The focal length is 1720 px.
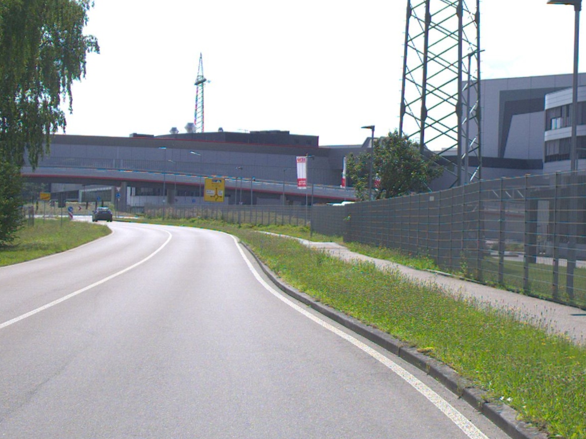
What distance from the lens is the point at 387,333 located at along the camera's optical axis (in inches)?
777

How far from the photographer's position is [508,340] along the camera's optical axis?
17216 millimetres

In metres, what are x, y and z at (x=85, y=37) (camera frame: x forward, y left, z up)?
(69.11, 8.34, 7.25)

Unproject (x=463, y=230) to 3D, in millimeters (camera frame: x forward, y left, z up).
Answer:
(40766, -4065, -260)

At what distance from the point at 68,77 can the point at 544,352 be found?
53.0 metres

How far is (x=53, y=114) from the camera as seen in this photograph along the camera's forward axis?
71.1m

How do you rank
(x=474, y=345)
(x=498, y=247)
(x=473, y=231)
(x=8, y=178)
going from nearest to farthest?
(x=474, y=345), (x=498, y=247), (x=473, y=231), (x=8, y=178)

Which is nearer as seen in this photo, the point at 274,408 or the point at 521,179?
the point at 274,408

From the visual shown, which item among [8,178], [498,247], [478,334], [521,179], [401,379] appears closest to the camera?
[401,379]

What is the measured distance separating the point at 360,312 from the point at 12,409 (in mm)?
10749

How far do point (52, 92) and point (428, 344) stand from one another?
2034 inches

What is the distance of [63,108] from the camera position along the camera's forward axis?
70.7 m

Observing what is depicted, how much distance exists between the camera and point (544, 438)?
10.8 m

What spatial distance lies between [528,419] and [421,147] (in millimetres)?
68360

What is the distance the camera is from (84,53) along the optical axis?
228ft

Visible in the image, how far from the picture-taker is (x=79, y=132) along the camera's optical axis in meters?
73.5

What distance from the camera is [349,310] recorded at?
24.2m

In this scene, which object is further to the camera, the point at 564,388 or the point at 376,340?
the point at 376,340

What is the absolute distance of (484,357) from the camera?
15.9 meters

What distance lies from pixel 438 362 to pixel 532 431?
488 cm

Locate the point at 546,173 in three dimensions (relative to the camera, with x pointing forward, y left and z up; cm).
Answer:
(3058, -452, 82)

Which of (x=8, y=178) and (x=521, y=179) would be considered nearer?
(x=521, y=179)

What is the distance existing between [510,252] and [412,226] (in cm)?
2074
